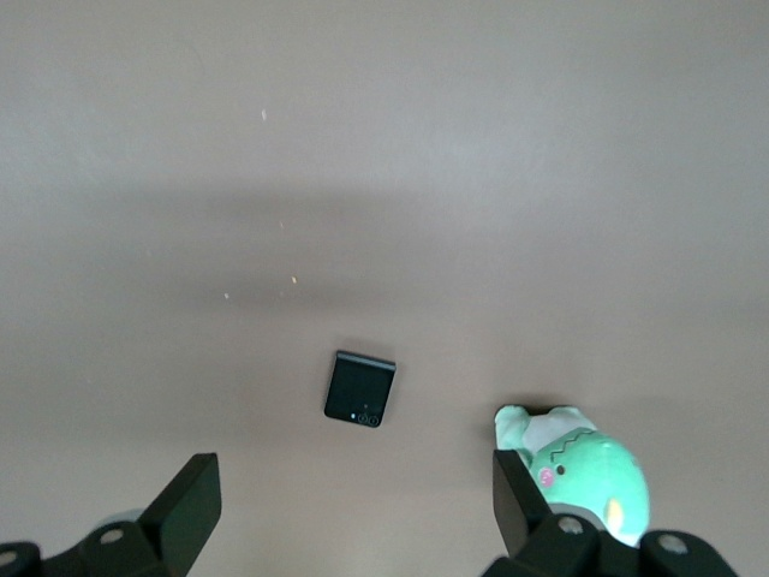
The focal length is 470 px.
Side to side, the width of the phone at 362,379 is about 0.068 m.
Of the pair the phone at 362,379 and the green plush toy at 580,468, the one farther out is the phone.
